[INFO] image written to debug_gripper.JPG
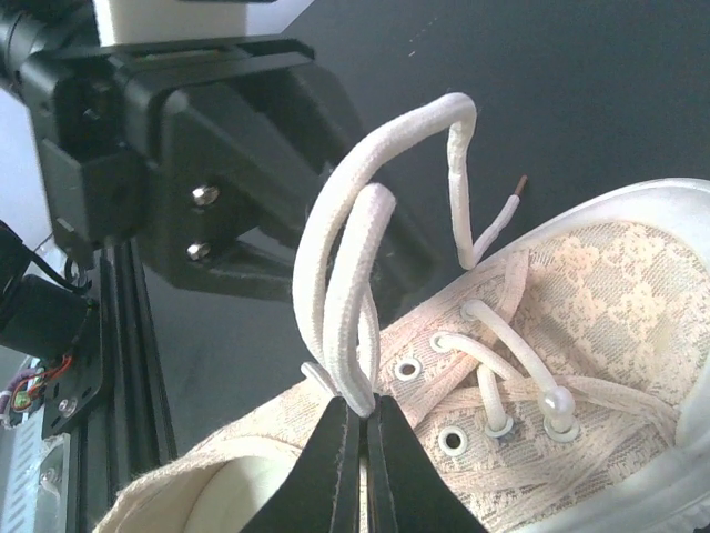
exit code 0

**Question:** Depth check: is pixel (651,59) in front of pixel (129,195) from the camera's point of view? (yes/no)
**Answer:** no

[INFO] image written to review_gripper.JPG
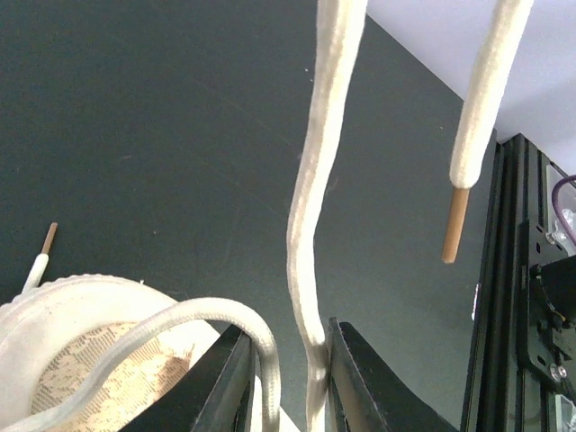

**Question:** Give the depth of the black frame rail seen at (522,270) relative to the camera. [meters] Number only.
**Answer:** 0.38

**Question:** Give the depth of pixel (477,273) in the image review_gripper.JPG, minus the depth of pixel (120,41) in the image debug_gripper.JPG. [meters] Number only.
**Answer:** 0.23

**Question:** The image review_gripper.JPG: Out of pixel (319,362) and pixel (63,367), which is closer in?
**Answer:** pixel (319,362)

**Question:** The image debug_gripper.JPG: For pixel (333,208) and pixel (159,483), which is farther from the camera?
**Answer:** pixel (159,483)

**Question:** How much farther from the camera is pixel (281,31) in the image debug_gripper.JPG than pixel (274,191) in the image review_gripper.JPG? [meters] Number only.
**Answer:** 0.31

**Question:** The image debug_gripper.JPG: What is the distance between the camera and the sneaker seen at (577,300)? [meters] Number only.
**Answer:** 0.15

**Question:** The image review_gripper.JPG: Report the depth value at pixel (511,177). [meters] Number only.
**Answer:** 0.49

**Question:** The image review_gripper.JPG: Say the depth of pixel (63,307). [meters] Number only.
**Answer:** 0.13

